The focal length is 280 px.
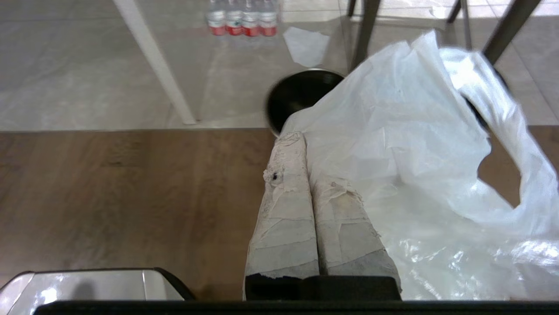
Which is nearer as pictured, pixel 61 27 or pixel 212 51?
pixel 212 51

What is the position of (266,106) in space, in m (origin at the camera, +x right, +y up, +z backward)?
(-0.027, 0.107, -0.569)

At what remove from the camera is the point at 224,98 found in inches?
37.94

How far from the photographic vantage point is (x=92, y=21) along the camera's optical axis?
1.233 metres

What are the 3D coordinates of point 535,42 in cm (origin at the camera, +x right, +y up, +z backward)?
(101.0, 46.0, -109.7)

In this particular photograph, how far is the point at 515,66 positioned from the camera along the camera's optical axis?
1.031 metres

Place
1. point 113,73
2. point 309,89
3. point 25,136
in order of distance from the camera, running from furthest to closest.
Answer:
point 113,73 > point 25,136 > point 309,89

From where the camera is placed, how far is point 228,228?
741mm

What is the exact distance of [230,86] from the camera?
0.991 meters

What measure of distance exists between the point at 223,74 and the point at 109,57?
486 millimetres

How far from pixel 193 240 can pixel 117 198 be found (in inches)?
10.51

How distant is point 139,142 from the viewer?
0.891 m

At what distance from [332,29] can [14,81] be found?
123.8 centimetres

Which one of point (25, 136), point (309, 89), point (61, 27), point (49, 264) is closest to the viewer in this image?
point (309, 89)

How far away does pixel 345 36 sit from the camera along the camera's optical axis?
1101 millimetres

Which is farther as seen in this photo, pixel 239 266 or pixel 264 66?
pixel 264 66

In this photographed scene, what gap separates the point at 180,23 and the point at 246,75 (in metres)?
0.287

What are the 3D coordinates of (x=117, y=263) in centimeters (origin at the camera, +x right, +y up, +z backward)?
(-41.7, -26.6, -71.9)

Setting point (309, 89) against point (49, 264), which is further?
point (49, 264)

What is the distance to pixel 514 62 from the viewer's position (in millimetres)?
1042

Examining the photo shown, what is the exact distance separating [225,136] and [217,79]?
0.253m

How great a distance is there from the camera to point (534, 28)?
113.7 centimetres

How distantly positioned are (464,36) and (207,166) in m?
1.123
